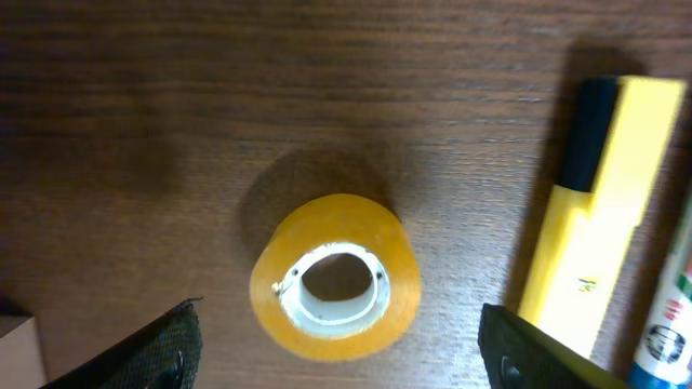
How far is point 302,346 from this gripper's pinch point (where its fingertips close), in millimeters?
35

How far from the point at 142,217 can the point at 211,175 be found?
33 millimetres

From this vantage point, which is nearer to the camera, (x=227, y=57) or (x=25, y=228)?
(x=227, y=57)

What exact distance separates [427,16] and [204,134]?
0.082 meters

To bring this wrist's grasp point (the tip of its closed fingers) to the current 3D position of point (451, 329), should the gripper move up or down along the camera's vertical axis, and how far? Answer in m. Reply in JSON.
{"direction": "down", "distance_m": 0.019}

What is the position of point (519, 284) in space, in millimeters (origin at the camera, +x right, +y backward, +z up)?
(67, -132, -35)

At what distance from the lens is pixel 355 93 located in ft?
0.374

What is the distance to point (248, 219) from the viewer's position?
12.9 cm

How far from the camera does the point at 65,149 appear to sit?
0.123m

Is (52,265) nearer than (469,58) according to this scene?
No

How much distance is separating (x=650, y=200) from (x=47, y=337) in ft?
0.794

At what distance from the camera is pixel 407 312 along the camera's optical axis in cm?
11.5

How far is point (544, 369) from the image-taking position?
6.6cm

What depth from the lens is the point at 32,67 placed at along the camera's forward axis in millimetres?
116

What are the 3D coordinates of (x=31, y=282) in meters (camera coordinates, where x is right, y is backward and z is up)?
(-0.126, -0.140, -0.036)

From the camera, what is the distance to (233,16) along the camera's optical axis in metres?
0.109

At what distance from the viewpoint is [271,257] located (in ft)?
0.367

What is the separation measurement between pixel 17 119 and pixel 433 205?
0.148 metres

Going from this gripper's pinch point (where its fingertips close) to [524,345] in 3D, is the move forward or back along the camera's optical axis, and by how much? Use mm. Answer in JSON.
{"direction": "back", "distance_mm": 22}

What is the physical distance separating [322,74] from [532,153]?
0.075m

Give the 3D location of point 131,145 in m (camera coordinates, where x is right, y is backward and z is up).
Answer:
(-0.074, -0.122, 0.017)

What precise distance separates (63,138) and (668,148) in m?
0.207

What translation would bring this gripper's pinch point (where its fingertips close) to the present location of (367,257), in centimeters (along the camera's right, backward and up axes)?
(0.8, -1.7, 1.4)

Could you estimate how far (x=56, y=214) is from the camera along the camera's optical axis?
131mm

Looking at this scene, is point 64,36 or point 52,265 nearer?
point 64,36
